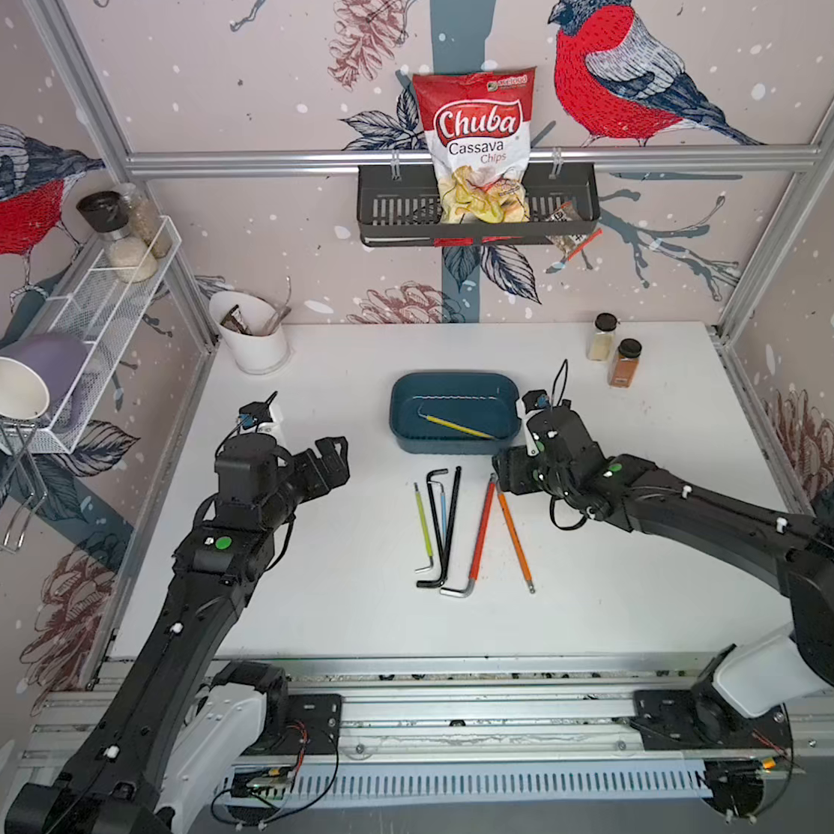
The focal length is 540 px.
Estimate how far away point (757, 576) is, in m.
0.501
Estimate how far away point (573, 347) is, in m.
1.211
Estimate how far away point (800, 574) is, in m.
0.443
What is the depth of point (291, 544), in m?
0.690
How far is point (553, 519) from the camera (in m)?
0.764
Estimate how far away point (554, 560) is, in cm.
90.2
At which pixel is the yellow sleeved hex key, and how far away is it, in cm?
(418, 405), 109.2 cm
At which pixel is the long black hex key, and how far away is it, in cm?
(458, 471), 100.5 cm
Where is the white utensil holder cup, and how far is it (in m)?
(258, 344), 1.122 m
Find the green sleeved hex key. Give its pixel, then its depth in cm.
(422, 520), 94.6 cm
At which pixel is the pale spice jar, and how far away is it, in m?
(601, 348), 1.159 m
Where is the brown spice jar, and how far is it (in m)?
(623, 375), 1.101 m
